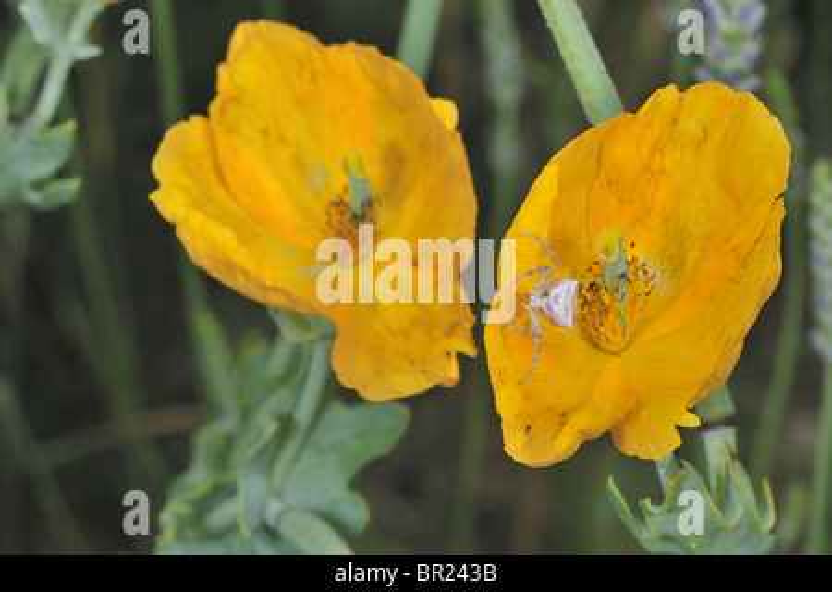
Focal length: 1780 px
Hey, which is nearer the camera, the spot at (248, 130) or the white crab spider? The white crab spider.
I'd like to know the distance between the white crab spider at (546, 302) and the yellow flower at (655, 280). [metres] 0.033 metres.
Camera distance of the yellow flower at (655, 280) in metres? 0.283 metres.
the depth at the spot at (670, 250) in metres? 0.280 metres.
What's the depth to the spot at (535, 352) in metres? 0.264 metres.
